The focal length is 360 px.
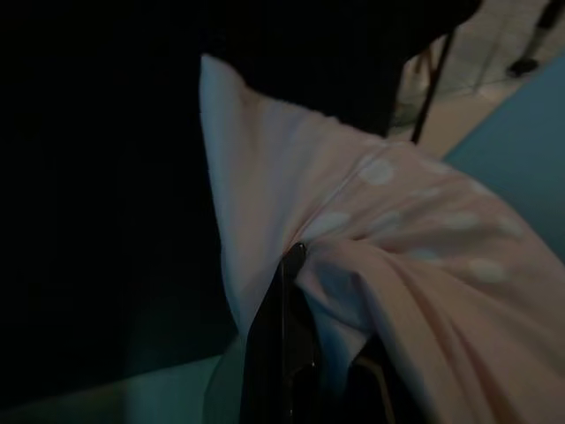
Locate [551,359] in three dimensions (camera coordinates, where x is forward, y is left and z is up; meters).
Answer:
(0.091, -0.068, -0.038)

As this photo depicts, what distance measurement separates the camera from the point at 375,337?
0.067 metres

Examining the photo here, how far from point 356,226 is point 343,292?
5.0 centimetres

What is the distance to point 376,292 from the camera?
6.9 cm

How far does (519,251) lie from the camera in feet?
0.414

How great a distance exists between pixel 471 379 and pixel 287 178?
0.089 metres

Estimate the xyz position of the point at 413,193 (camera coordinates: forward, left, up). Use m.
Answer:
(0.135, -0.049, 0.005)

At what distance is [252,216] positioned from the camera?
12.5 centimetres

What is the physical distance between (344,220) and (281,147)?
0.147 feet

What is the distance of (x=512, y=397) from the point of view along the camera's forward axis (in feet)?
0.229

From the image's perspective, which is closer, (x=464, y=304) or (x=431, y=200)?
(x=464, y=304)

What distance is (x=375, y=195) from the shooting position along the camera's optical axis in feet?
0.435

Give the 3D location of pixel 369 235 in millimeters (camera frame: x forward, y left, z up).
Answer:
(119, -29, -9)

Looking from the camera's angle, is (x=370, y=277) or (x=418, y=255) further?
(x=418, y=255)

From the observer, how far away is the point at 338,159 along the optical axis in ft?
0.482

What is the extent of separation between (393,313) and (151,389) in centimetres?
93.5

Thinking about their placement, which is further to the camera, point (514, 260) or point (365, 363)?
point (514, 260)

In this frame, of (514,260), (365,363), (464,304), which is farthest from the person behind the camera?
(514,260)

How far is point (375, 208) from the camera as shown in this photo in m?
0.127

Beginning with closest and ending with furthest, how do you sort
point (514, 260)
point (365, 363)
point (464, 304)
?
point (365, 363) → point (464, 304) → point (514, 260)

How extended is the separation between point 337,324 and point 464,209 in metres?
0.085

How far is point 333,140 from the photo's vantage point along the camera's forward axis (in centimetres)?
15.6

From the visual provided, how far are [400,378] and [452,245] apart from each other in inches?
2.81
